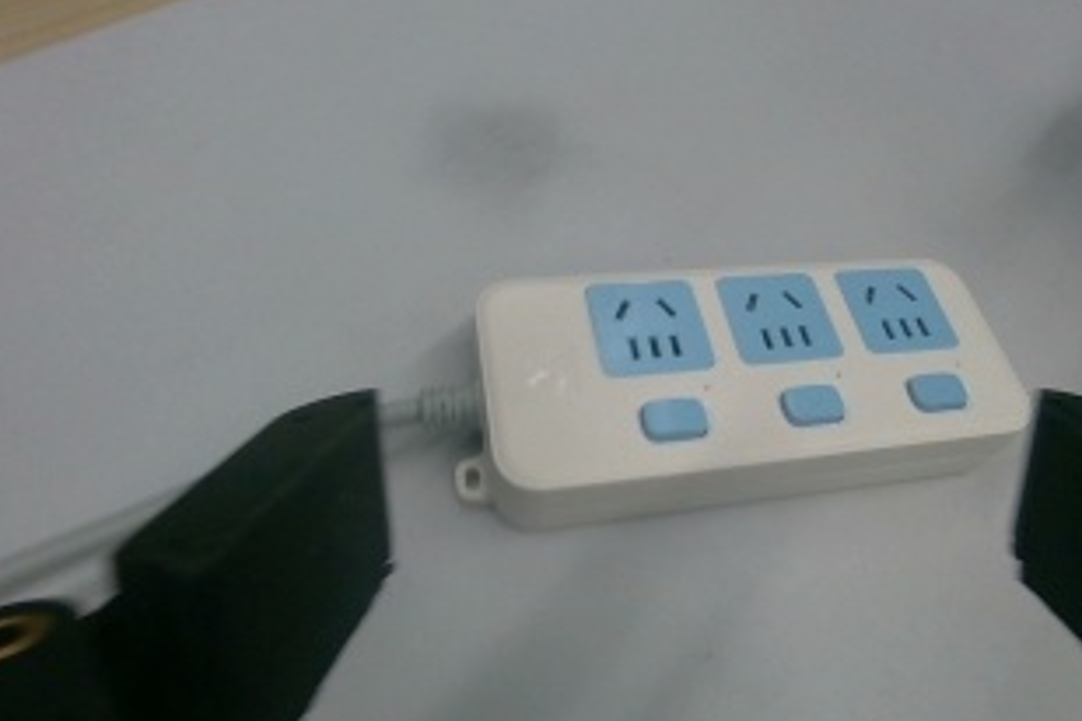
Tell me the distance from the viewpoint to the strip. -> 22.1 centimetres
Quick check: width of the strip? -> 7.3 centimetres
